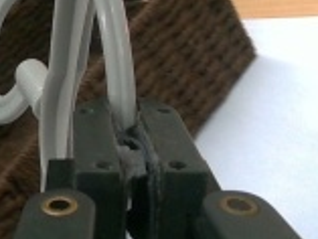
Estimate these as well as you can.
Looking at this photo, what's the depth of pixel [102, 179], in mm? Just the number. 80
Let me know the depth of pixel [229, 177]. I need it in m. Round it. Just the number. 0.34
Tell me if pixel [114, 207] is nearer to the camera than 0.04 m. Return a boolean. False
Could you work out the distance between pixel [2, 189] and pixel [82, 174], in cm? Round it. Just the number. 20
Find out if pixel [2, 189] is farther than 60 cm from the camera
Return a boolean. False
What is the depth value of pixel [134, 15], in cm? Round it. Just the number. 46
